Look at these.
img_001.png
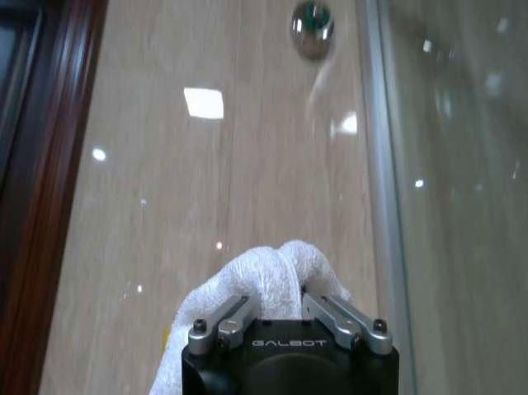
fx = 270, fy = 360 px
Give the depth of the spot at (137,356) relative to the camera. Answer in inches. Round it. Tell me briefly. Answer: 13 in or so.
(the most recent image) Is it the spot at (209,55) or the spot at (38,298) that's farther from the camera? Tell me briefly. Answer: That's the spot at (209,55).
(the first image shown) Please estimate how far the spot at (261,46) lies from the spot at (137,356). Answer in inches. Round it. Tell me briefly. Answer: ~16 in
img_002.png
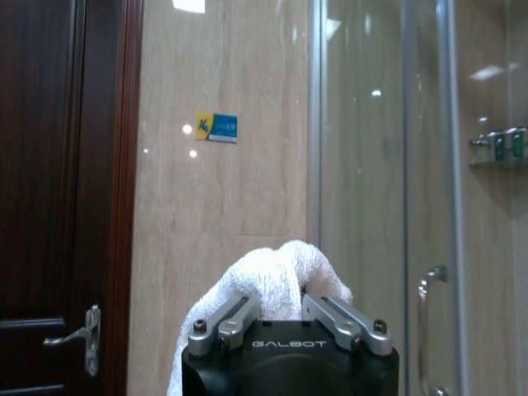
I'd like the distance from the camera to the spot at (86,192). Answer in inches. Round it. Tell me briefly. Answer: The spot at (86,192) sits about 31 in away.
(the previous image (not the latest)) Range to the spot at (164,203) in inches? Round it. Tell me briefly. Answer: It's roughly 15 in from the lens.
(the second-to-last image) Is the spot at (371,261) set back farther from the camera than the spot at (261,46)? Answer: no
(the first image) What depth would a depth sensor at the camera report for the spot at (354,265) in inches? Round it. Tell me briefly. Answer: The depth is 15 in.
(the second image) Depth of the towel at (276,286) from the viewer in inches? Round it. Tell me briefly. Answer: About 7 in from the camera.
